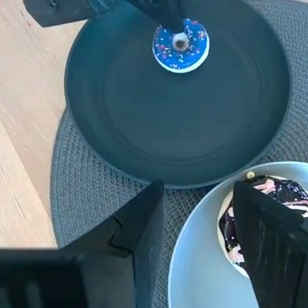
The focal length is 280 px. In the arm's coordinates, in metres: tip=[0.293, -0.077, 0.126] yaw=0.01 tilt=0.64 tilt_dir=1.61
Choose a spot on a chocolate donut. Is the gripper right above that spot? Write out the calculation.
Chocolate donut: at (293, 193)
Spot straight below the gripper: (189, 218)
Gap right in the picture ~ 0.080 m
Gap up in the picture ~ 0.018 m
Picture right, in the arm's axes = (cos(yaw), sin(yaw)) = (cos(0.01), sin(0.01)) = (1.000, 0.010)
Picture up, in the arm's axes = (-sin(yaw), cos(yaw)) = (-0.010, 1.000)
Move = gap right * picture right + gap up * picture up = 0.080 * (1.000, 0.010) + 0.018 * (-0.010, 1.000) = (0.080, 0.019) m
New position = tip + move = (0.293, -0.077) + (0.080, 0.019) = (0.373, -0.058) m
Length of the move = sqrt(0.080**2 + 0.019**2) = 0.082 m
Lined up (within 0.02 m)? 0.082 >= 0.02, so no
